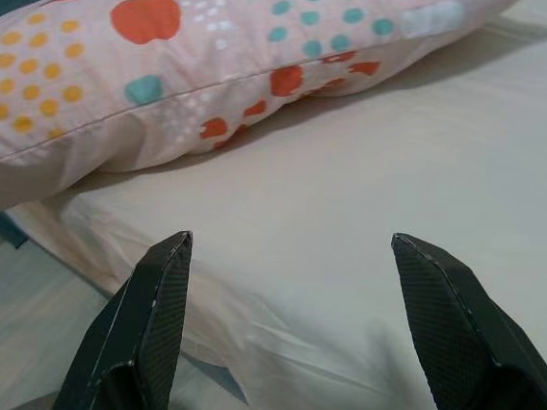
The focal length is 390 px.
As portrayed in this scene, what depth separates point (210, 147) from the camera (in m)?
0.343

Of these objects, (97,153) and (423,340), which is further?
(97,153)

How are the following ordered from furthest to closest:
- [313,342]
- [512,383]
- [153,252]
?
[313,342]
[153,252]
[512,383]

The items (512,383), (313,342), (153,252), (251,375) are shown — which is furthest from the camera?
(251,375)

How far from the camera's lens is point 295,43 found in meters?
0.292

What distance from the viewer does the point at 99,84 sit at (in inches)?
11.34

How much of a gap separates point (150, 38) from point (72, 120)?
0.086m

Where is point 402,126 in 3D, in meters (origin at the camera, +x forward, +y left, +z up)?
(0.339, -0.110, 0.068)

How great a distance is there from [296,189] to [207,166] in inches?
3.52

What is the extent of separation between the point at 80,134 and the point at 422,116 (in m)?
0.284

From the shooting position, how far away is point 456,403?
8.1 cm

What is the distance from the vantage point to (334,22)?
290 millimetres

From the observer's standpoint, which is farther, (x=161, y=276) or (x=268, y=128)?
(x=268, y=128)

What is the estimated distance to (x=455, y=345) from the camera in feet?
0.266

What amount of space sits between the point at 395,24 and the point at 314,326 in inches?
8.90

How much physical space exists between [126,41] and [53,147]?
100mm

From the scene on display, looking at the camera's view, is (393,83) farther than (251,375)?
Yes

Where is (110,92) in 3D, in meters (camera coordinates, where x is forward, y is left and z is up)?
(0.290, 0.123, 0.085)

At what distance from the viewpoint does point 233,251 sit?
291 mm

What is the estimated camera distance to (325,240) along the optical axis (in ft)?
0.912

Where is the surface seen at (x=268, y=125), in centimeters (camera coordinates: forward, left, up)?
(36.9, 0.5, 7.5)

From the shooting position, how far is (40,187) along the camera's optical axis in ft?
1.086

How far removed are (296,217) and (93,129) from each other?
0.558 feet
